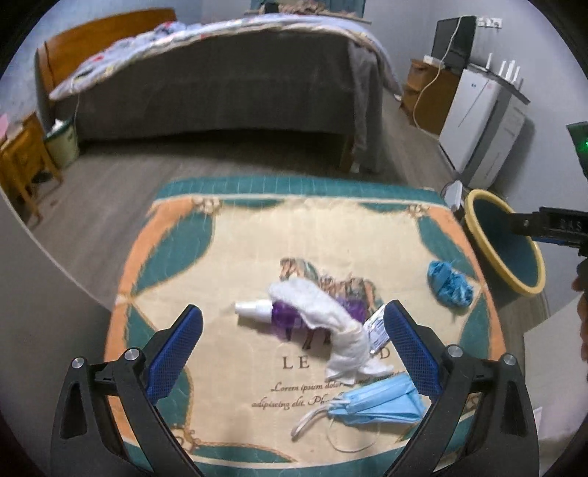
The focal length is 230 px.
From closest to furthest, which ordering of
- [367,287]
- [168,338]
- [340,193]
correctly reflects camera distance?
[168,338], [367,287], [340,193]

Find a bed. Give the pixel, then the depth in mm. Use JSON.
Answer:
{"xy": [228, 84], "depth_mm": 597}

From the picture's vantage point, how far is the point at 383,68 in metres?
0.51

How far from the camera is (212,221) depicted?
288mm

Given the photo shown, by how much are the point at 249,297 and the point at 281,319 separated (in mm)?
49

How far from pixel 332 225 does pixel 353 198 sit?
0.06m

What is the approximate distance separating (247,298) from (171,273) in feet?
0.32

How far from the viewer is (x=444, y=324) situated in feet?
0.71

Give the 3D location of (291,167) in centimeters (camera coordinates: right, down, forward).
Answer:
(-1.0, -26.7, 77.1)

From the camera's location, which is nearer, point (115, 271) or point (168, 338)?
point (168, 338)

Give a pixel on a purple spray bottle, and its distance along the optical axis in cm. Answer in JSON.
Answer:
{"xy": [272, 312], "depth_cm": 20.4}

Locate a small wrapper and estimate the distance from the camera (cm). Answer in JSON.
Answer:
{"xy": [377, 328], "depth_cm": 21.1}

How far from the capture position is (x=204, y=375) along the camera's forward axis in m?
0.18

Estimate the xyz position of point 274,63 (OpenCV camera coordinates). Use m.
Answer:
(-0.061, -0.551, 0.532)

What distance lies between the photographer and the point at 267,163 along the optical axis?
77.5 centimetres

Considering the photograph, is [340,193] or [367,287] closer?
[367,287]

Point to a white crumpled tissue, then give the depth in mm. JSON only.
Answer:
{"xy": [331, 323], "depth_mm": 182}

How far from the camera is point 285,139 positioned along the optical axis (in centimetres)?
89.2

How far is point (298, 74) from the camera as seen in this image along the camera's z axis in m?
0.54

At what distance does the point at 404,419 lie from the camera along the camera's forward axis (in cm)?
13.5

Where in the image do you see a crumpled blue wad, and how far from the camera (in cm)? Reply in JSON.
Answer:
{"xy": [450, 283], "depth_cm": 22.9}

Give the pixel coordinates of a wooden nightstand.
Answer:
(22, 161)

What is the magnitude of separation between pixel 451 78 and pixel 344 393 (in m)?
1.70
